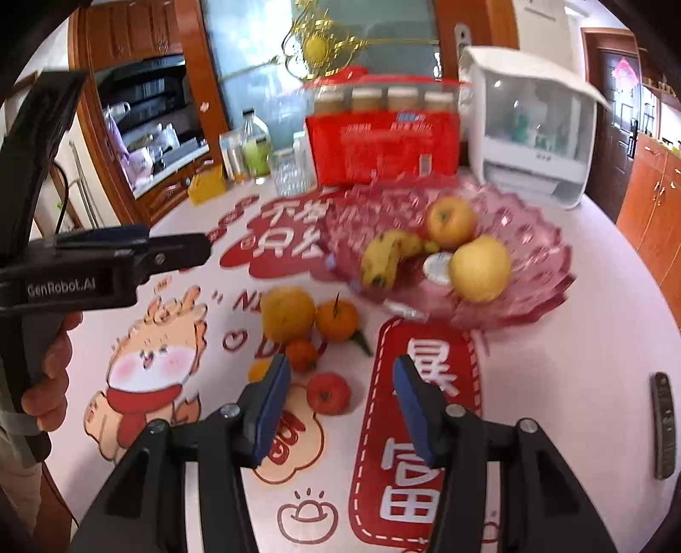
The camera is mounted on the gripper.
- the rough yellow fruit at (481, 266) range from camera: 20.6 centimeters
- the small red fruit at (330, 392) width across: 3.3 centimeters
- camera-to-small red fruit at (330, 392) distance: 18.0 centimeters
